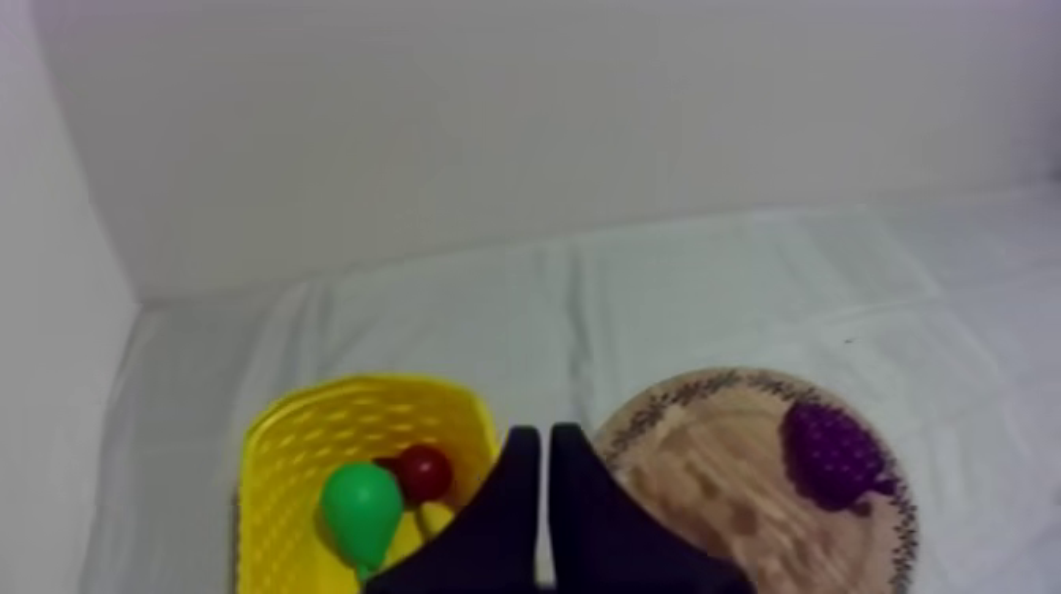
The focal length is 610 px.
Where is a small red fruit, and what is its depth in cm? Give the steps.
Position in the image: (423, 471)
Edge pixels: (409, 449), (429, 502)
Size in the image = sqrt((429 - 409)^2 + (502 - 449)^2) = 57 px
Actual size: about 4.8 cm
Distance = focal length * actual size / size in the image = 610 * 4.8 / 57 = 51.4 cm
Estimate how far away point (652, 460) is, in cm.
53.8
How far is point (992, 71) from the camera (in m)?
0.695
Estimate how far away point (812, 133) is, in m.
0.733
